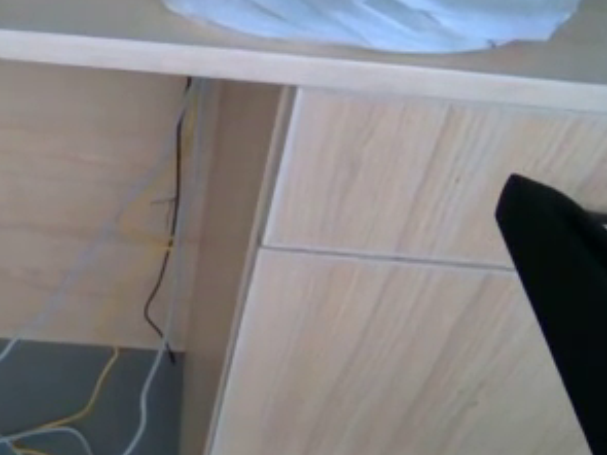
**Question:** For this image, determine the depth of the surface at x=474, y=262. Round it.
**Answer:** Depth: 20 in.

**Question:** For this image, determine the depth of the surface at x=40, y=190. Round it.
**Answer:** Depth: 40 in.

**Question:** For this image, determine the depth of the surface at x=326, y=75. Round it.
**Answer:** Depth: 14 in.

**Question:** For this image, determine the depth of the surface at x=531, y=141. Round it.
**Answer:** Depth: 17 in.

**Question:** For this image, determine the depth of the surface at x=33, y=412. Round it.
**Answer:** Depth: 47 in.

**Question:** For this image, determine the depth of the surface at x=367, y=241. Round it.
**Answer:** Depth: 19 in.

